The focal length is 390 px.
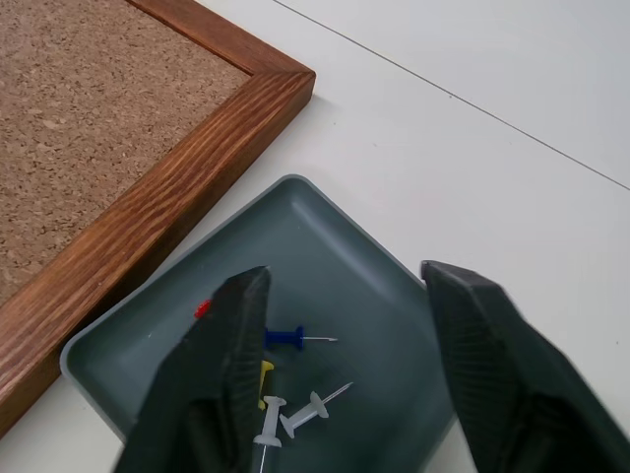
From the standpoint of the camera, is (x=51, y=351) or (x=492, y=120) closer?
(x=51, y=351)

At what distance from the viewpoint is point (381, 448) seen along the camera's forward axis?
0.374ft

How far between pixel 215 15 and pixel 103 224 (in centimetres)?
10.4

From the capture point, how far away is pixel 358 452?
0.373ft

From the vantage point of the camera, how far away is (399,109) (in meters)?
0.18

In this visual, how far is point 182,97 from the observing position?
0.15 m

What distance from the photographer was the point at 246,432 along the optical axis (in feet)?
0.25

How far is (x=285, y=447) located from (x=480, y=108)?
6.91 inches

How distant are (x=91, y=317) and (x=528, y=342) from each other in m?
0.11

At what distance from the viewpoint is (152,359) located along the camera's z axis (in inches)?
4.41

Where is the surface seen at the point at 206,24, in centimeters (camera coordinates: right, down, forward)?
(-4.4, -9.0, 16.0)

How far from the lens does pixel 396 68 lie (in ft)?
0.63

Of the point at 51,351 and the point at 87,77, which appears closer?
the point at 51,351

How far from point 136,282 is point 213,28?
110mm

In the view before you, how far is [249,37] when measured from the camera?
0.16m

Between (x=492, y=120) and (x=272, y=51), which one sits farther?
(x=492, y=120)

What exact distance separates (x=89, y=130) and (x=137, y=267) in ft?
0.18

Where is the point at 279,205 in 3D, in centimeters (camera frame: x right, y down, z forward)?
(-1.2, -1.2, 14.0)

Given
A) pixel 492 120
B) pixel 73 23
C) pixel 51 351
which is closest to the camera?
pixel 51 351

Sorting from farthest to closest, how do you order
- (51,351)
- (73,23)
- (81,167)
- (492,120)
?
(492,120) → (73,23) → (81,167) → (51,351)

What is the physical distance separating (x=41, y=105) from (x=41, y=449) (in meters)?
0.11

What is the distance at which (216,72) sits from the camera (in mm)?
154

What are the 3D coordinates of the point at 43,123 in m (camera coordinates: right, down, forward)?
(-0.091, -0.039, 0.129)
